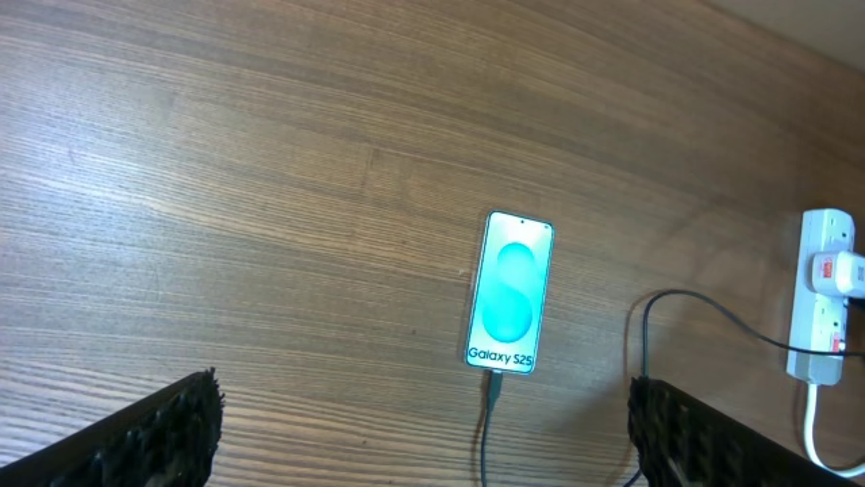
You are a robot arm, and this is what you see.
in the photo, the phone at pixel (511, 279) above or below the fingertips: above
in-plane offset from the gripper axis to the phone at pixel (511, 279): right by 7.4 centimetres, then down by 14.0 centimetres
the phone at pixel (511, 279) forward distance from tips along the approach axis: 28.9 centimetres
